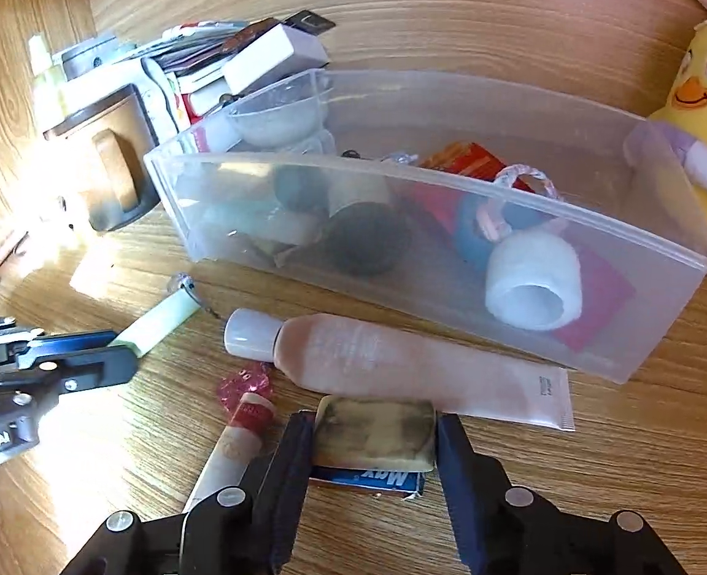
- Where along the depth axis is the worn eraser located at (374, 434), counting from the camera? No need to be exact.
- Looks like 11 centimetres.
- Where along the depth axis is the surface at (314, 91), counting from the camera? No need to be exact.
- Looks like 28 centimetres.
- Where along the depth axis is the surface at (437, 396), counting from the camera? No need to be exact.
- Looks like 13 centimetres.
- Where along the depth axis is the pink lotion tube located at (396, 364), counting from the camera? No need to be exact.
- Looks like 14 centimetres.
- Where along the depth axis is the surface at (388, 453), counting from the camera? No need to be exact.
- Looks like 11 centimetres.
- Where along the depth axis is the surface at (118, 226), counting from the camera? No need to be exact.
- Looks like 29 centimetres.
